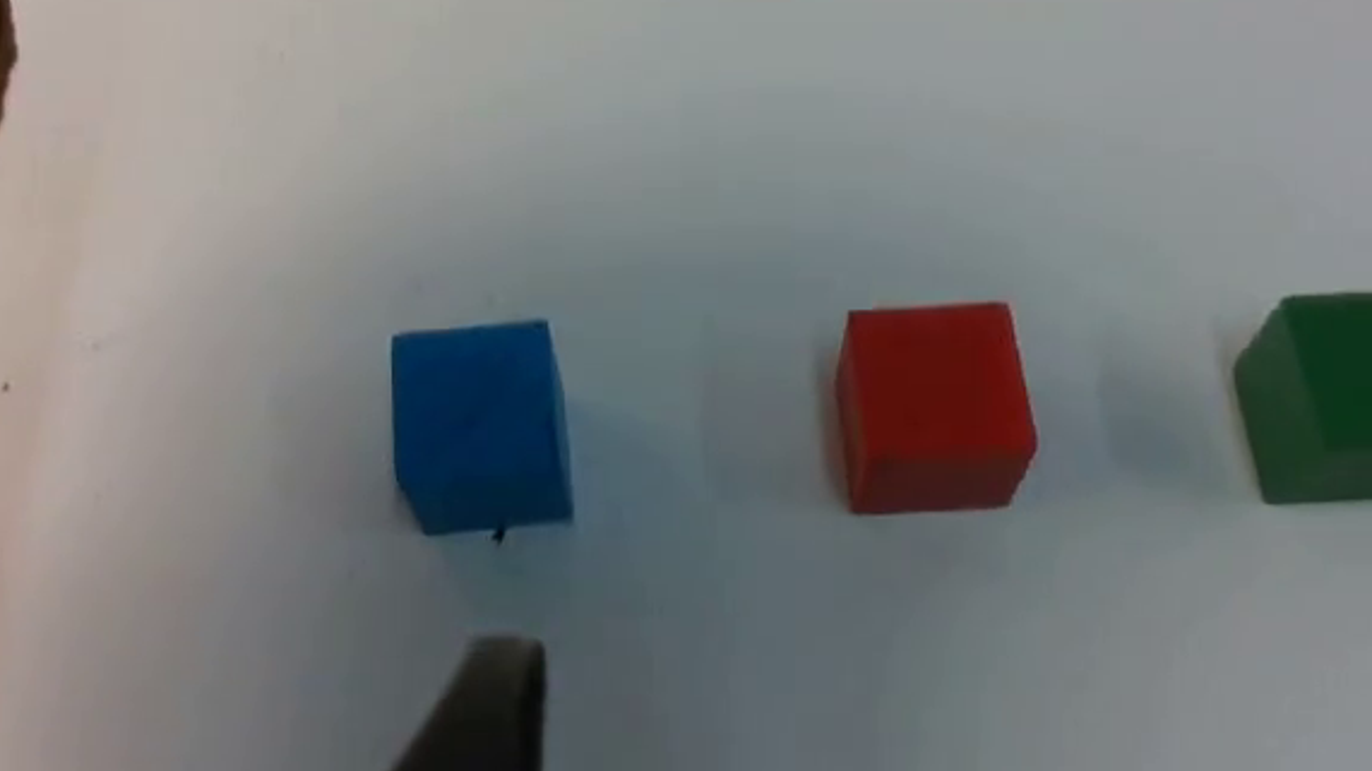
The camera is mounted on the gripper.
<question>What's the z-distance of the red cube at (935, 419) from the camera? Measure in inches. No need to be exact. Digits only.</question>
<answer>16</answer>
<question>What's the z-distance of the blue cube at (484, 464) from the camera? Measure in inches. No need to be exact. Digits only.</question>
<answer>16</answer>
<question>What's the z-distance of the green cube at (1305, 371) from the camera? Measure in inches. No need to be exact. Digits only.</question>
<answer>16</answer>
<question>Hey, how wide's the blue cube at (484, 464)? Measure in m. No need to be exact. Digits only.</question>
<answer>0.05</answer>
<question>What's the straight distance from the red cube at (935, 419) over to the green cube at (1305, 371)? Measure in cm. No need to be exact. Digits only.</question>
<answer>10</answer>
